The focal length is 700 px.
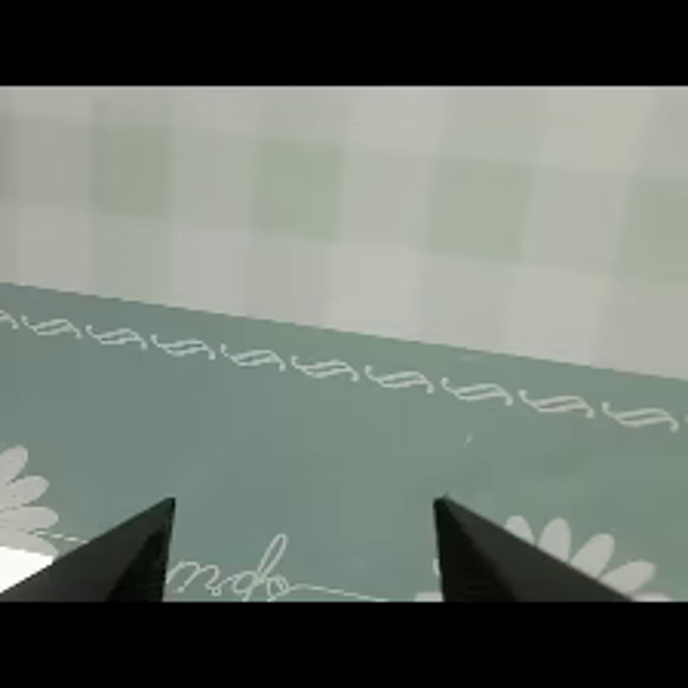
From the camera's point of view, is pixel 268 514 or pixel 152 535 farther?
pixel 268 514

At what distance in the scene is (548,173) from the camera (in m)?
0.292

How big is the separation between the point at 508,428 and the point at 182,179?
188mm

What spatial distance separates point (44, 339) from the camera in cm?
35.9

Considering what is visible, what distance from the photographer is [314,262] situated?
32.1 centimetres

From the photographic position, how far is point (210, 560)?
1.215 ft

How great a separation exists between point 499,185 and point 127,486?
0.767 feet

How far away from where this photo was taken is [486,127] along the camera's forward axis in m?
0.292

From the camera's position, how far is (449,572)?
0.184 m

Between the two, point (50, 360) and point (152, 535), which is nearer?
point (152, 535)

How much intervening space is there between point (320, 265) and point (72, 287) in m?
0.126

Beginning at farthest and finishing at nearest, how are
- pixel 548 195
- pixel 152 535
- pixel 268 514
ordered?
pixel 268 514, pixel 548 195, pixel 152 535

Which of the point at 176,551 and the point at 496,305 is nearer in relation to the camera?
the point at 496,305

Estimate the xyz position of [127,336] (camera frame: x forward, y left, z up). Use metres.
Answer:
(0.349, 0.085, 0.023)

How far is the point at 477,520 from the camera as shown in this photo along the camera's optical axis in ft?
0.585

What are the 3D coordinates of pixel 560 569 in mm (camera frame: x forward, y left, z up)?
(147, -55, -39)

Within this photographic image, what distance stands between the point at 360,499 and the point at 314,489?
2.3 cm

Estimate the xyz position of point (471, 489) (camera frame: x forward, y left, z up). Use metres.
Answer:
(0.332, -0.081, -0.050)

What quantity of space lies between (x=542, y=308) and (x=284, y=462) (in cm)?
14.0

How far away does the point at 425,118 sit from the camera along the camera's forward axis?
0.296m

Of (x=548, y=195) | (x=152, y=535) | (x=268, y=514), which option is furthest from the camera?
(x=268, y=514)

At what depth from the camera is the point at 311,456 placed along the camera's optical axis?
34.4 centimetres

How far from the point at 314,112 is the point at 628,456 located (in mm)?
205
